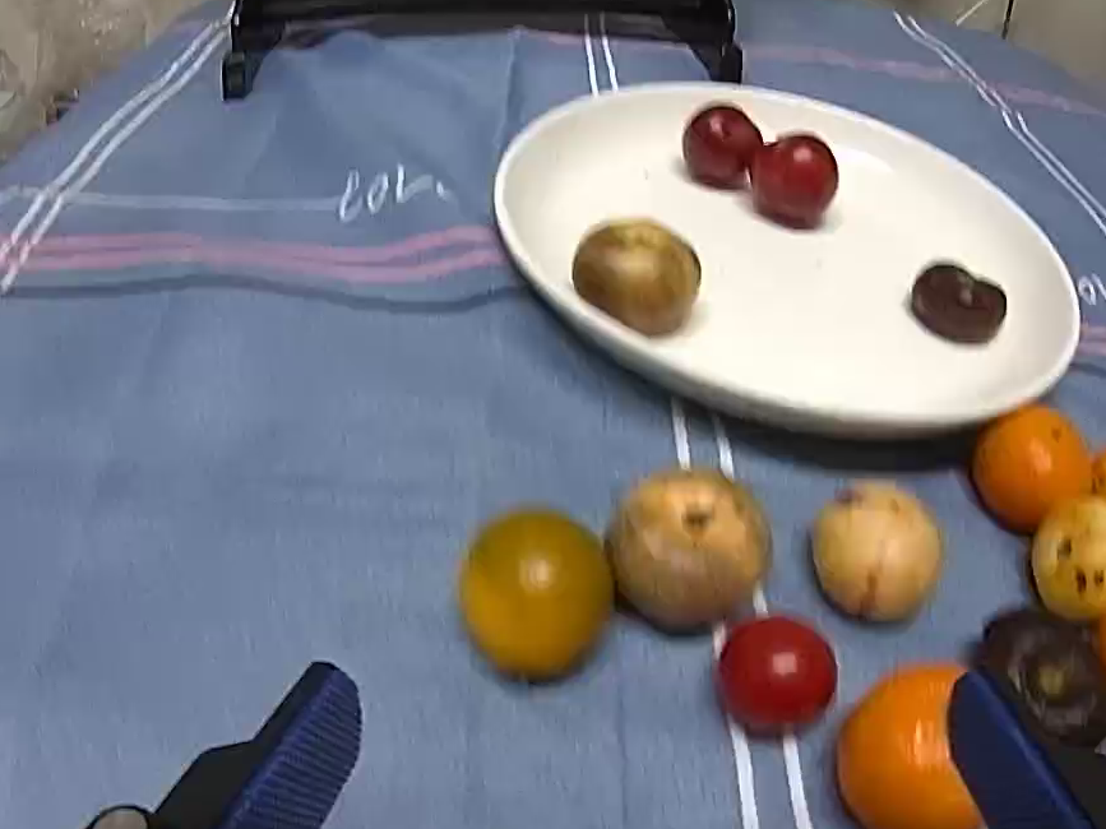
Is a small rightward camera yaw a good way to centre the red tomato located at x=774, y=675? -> Yes
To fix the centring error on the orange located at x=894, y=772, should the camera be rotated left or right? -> Right
